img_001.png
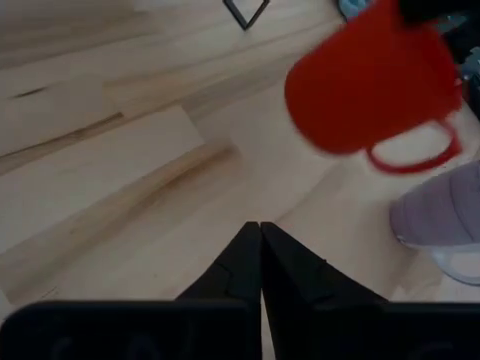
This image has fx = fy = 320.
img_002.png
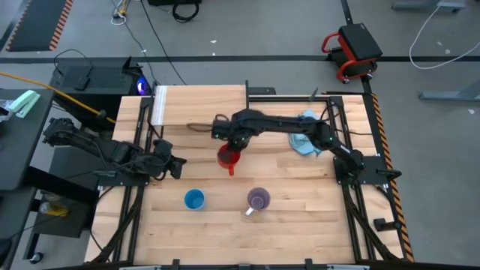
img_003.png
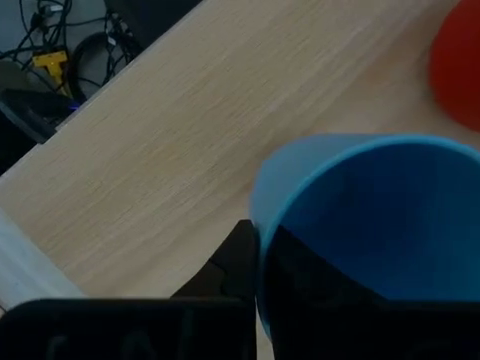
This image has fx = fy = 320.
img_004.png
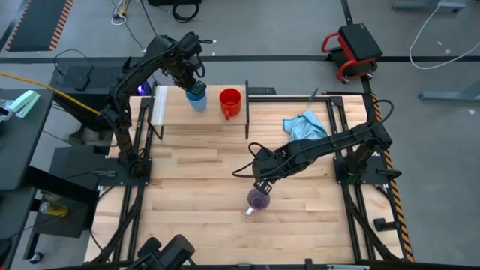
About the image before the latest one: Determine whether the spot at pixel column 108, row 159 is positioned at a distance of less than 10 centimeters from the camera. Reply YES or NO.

NO.

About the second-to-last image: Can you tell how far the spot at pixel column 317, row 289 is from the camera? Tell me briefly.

The depth is 6.2 centimeters.

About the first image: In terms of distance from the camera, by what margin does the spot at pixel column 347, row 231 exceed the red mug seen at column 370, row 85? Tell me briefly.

That's about 15.2 centimeters.

